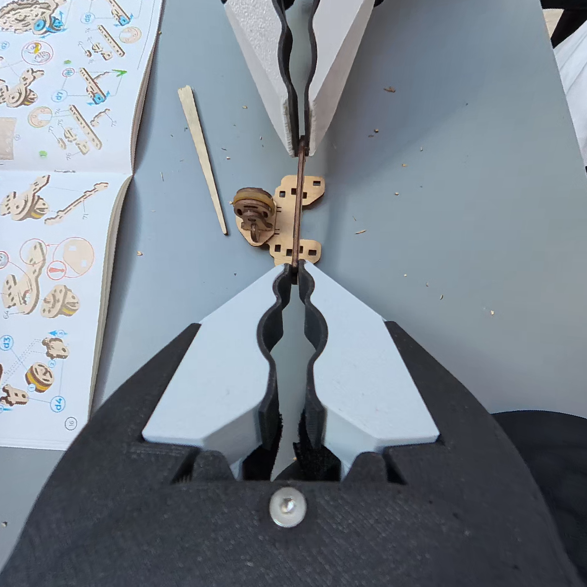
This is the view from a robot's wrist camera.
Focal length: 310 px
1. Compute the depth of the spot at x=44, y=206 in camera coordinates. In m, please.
0.173m.
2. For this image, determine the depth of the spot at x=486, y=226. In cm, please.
That's 17.3cm.
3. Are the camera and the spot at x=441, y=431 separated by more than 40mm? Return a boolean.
true
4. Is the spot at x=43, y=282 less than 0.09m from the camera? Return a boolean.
false
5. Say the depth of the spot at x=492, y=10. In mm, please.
Maybe 205mm.
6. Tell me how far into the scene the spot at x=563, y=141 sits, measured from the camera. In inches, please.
The depth is 7.2in.
